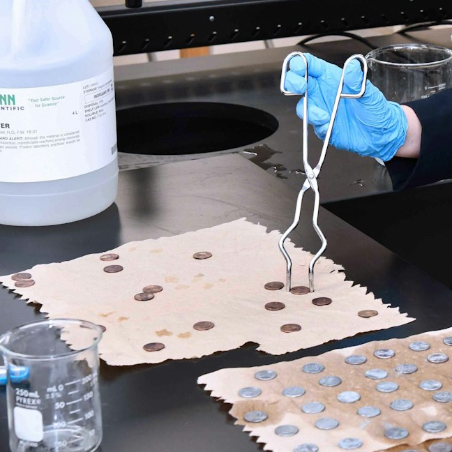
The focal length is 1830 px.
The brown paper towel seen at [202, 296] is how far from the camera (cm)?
154.8 centimeters
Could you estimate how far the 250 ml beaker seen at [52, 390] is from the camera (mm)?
1310 millimeters
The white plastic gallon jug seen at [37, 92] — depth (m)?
1.669 meters
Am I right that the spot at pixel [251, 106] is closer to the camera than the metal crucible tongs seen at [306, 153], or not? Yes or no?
No
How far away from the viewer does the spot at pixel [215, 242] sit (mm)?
1664 millimeters
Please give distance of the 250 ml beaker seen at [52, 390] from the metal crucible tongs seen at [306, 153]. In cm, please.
45.6 centimeters
